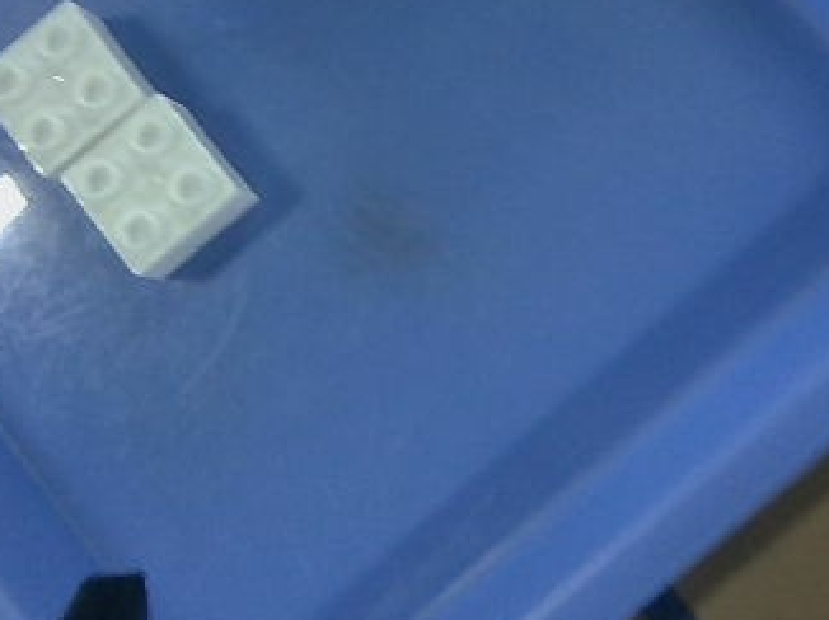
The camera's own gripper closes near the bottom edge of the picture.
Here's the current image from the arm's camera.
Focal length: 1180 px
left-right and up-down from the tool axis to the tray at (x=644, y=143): 42 mm right; 52 mm up
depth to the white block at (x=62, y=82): 285 mm
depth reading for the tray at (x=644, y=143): 285 mm
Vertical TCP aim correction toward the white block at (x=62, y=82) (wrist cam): up
